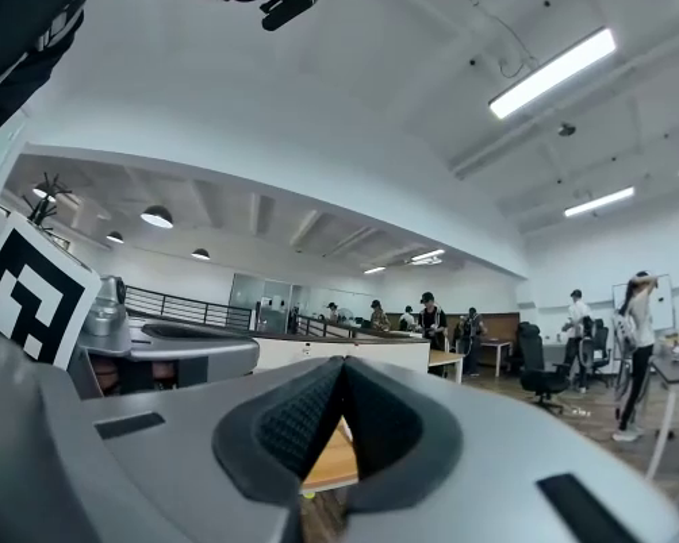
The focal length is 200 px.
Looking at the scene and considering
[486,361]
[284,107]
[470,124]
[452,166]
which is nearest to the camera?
[284,107]

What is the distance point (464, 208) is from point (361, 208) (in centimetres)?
183.9

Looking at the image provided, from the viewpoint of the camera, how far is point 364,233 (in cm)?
495.6

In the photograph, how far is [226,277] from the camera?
563.0 centimetres

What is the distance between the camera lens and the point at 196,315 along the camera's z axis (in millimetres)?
5182

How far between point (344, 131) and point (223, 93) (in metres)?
1.299

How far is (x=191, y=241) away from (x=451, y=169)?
6.464m

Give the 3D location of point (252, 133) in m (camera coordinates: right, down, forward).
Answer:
(-0.782, -1.220, 1.507)

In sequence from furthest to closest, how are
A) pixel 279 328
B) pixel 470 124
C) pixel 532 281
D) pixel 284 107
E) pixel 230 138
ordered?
pixel 279 328 > pixel 532 281 > pixel 470 124 > pixel 284 107 > pixel 230 138

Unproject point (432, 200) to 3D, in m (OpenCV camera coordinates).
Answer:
(1.162, -0.882, 2.329)

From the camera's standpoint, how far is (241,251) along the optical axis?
5.618 metres

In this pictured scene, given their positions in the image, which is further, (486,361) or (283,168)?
(486,361)

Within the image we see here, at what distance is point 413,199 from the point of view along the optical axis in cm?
218.2

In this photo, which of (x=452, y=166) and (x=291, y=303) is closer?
(x=452, y=166)

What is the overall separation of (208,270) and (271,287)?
1.924 m

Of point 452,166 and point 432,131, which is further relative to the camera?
point 452,166

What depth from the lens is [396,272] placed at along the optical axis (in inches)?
234.46

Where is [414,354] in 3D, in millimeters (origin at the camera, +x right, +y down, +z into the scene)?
(683, 770, 1748)

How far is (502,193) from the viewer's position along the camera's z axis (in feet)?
9.235

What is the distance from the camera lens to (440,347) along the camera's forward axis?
288.5 cm

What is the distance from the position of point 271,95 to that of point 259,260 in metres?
4.707

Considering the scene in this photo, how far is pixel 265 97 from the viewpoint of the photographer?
5.208ft

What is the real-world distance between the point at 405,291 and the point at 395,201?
4.203m
